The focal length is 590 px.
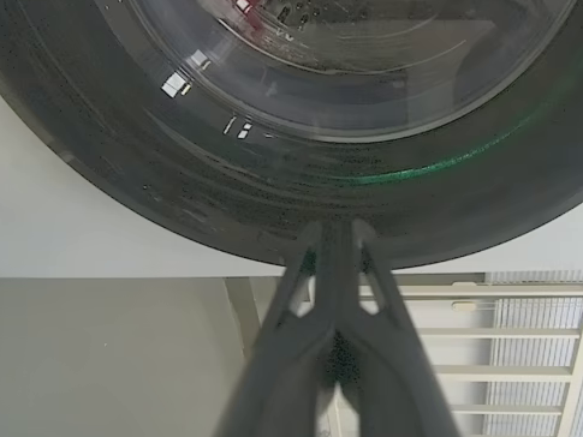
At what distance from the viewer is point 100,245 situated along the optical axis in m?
0.553

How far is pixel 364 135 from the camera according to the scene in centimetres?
43.4

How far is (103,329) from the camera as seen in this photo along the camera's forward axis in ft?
3.514

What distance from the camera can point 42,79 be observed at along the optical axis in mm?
410

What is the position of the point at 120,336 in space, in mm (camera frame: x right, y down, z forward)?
(-311, 217, 1118)

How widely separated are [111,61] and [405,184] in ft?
0.743

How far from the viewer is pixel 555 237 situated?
0.479 metres

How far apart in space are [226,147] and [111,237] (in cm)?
17.2

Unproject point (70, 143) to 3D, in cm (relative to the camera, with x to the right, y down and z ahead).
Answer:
(-15.7, -5.4, 42.7)

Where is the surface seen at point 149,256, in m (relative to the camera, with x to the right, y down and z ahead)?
(-0.129, 0.034, 0.552)

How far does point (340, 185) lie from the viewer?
0.441 m

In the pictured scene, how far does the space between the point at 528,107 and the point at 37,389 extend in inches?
30.85

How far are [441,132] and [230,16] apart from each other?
0.184 metres

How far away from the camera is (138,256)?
1.816ft

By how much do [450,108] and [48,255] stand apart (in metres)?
0.393

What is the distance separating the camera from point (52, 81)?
1.339 ft

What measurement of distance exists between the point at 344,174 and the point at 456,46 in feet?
0.414

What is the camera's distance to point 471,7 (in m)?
0.405
